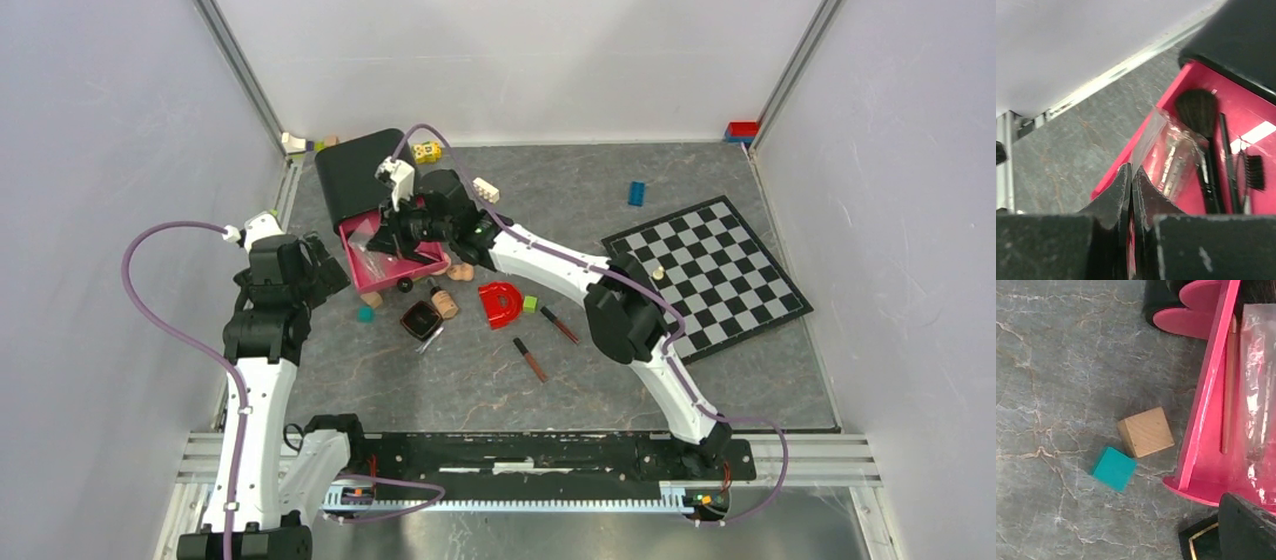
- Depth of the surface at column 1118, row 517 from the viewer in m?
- approximately 0.356m
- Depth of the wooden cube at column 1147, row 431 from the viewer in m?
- approximately 0.339m
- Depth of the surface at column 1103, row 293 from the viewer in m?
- approximately 0.373m
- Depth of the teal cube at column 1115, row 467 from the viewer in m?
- approximately 0.336m
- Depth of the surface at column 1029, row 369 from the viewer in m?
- approximately 0.352m
